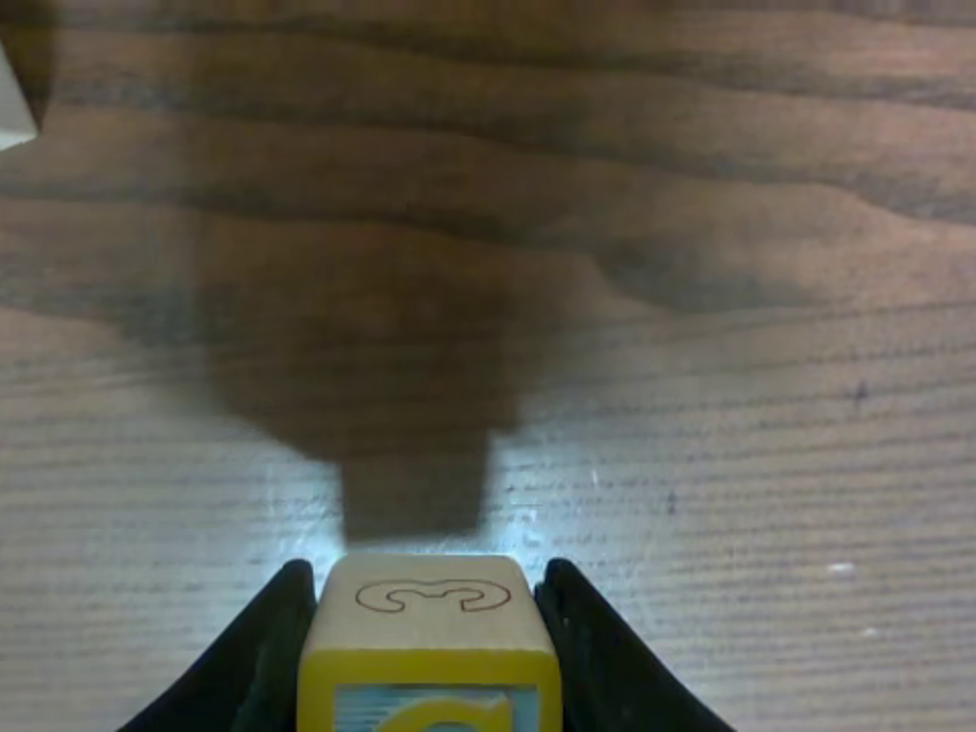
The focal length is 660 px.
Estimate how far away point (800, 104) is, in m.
0.103
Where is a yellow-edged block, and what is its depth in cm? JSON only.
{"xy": [428, 647], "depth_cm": 7.0}
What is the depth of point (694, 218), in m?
0.107
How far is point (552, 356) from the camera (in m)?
0.112
